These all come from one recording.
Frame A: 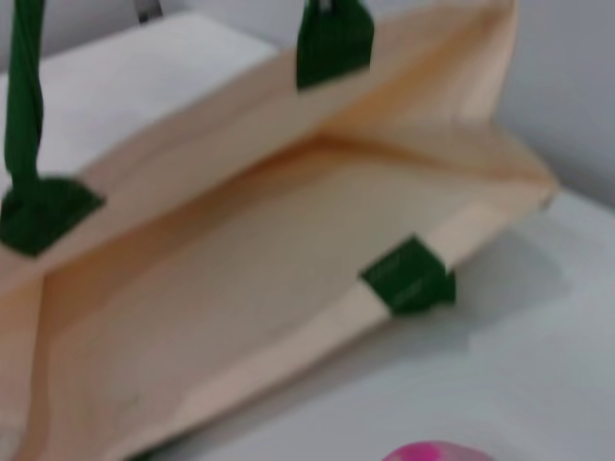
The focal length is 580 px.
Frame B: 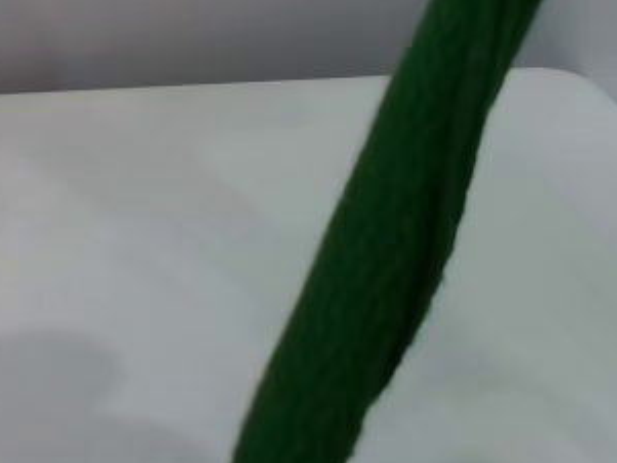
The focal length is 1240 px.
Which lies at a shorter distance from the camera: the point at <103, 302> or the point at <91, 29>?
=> the point at <103, 302>
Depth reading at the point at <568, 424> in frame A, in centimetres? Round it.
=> approx. 30 cm
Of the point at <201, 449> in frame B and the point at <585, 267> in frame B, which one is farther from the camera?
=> the point at <585, 267> in frame B
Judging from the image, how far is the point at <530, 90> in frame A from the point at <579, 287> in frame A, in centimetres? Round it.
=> approx. 17 cm
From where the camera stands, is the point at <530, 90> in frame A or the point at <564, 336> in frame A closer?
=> the point at <564, 336> in frame A
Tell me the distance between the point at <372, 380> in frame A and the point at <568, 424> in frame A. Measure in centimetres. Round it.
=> approx. 10 cm
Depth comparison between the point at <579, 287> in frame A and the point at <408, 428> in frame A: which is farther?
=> the point at <579, 287> in frame A
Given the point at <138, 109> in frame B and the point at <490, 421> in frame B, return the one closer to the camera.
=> the point at <490, 421> in frame B
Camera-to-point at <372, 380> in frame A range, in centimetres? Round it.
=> approx. 34 cm
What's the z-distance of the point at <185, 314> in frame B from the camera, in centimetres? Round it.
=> approx. 57 cm
